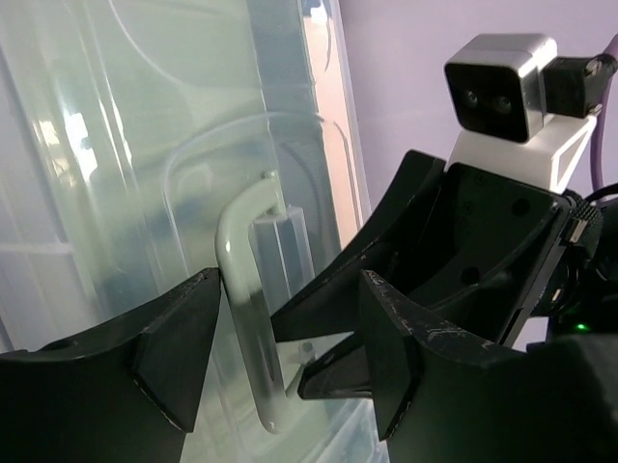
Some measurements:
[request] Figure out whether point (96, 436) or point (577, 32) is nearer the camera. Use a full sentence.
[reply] Between point (577, 32) and point (96, 436), the one more in the foreground is point (96, 436).
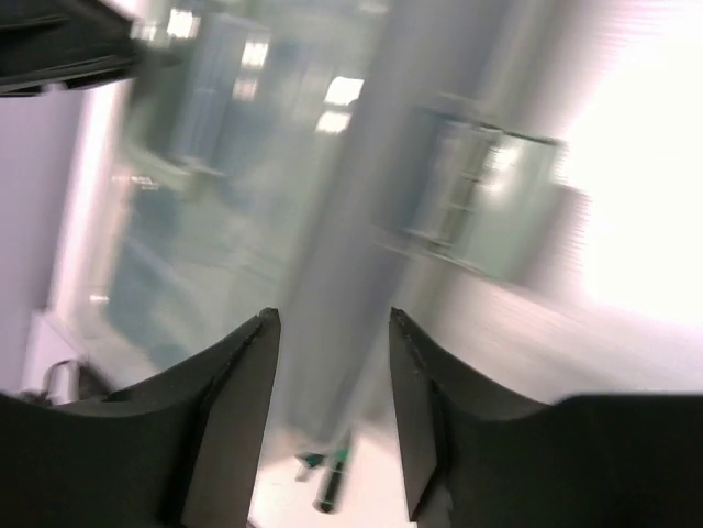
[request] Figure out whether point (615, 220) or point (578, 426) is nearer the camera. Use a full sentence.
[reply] Between point (578, 426) and point (615, 220), the one more in the foreground is point (578, 426).
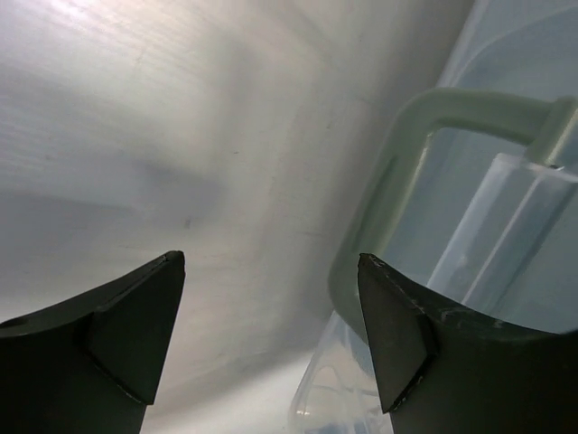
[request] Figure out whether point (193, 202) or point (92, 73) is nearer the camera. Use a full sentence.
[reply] Between point (92, 73) and point (193, 202), the one more in the foreground is point (92, 73).
